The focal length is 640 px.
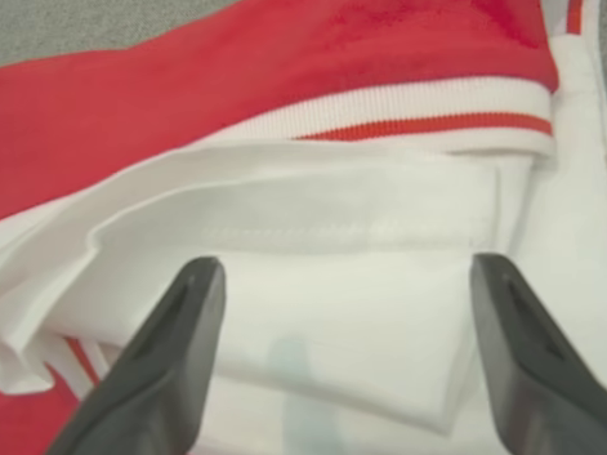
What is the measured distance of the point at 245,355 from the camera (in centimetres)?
14.4

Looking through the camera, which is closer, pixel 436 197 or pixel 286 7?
pixel 436 197

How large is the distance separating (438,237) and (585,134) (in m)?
0.041

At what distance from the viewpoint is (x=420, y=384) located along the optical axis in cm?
12.7

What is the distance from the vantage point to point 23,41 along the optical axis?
262mm

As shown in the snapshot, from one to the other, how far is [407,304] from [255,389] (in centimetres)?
4.0

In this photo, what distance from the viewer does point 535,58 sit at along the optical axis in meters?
0.145

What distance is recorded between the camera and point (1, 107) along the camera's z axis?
23.6cm

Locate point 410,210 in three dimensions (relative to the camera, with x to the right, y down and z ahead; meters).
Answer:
(0.024, -0.004, 0.140)

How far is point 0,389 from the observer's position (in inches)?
6.84

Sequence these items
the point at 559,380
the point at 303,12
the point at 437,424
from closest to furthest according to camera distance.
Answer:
the point at 559,380
the point at 437,424
the point at 303,12

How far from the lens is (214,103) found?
185 millimetres

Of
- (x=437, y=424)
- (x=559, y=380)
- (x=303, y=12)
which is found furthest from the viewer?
(x=303, y=12)

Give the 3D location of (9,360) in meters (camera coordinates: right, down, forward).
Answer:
(-0.079, 0.036, 0.174)

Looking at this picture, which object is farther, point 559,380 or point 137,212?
point 137,212

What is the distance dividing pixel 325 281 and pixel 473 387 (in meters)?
0.039

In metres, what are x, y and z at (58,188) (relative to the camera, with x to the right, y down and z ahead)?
(-0.077, -0.012, 0.203)

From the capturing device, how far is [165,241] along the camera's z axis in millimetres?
160

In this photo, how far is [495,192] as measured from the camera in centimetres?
13.6

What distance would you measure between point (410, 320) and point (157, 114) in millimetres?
109

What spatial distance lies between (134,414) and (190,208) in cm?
8.7

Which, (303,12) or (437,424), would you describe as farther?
(303,12)
